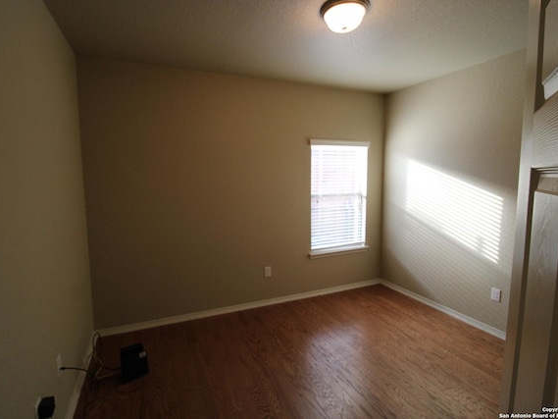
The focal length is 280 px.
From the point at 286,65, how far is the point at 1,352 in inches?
111

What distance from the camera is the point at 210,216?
293cm

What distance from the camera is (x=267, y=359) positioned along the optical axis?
227 centimetres

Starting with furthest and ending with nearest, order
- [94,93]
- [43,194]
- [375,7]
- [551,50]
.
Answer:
[94,93]
[375,7]
[43,194]
[551,50]

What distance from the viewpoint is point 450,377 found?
2099 millimetres

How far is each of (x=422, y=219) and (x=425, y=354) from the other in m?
1.58

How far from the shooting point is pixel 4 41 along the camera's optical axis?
1132 millimetres

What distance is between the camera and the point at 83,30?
6.46 ft

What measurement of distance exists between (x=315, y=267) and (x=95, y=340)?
2.45 metres

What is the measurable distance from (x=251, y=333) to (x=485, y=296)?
2.33 meters

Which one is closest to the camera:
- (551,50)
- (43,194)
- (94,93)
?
(551,50)

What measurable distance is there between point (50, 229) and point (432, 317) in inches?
138

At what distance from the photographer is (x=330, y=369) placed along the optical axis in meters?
2.17

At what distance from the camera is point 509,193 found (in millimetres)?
2584

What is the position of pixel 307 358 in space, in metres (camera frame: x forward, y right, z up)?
(2.29, 0.23, -1.24)

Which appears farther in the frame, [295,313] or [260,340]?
[295,313]

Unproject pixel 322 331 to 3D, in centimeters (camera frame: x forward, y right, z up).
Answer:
(273, 42, -120)

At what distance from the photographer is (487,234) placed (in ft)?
9.05

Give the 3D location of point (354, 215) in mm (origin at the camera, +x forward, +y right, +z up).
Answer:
(3811, 1026, -82)

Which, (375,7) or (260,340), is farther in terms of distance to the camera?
(260,340)

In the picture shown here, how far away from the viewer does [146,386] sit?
1.97 m

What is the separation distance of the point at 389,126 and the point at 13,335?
13.2 ft

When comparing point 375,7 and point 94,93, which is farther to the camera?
point 94,93
